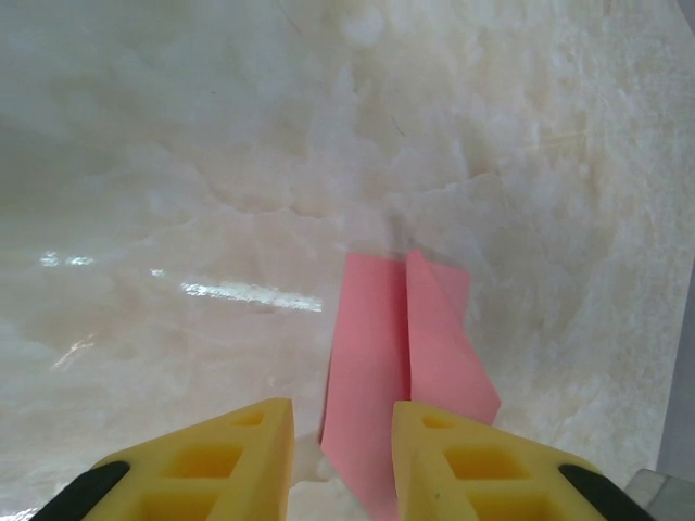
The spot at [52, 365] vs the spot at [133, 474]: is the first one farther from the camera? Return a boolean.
true

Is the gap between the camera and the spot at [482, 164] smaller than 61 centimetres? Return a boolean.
true

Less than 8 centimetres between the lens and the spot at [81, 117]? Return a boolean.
false

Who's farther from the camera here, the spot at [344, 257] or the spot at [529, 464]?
the spot at [344, 257]

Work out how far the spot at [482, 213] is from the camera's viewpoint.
26.6 centimetres

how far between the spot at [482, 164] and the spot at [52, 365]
23.8 centimetres

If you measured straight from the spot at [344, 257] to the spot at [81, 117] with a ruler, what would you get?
11.7 centimetres

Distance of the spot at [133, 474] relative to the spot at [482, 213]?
24.6 centimetres

